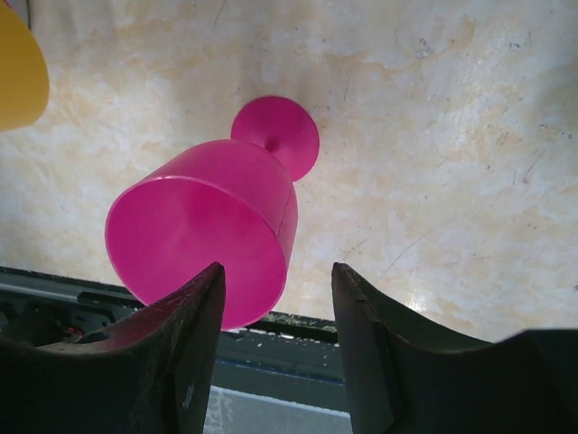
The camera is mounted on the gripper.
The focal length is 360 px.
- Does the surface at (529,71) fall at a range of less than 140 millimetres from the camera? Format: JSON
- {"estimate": false}
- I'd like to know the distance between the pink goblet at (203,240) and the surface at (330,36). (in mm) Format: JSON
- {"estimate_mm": 167}
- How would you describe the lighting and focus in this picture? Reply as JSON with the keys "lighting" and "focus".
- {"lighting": "soft and somewhat dim, with shadowy edges", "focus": "slightly soft, but objects are easy to make out"}
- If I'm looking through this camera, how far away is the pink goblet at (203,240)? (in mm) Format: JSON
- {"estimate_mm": 209}
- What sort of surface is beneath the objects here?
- A stone-look countertop
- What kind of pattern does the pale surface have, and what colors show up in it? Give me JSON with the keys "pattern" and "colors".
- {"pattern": "mottled, stone-like veining", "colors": ["cream", "tan", "grey"]}
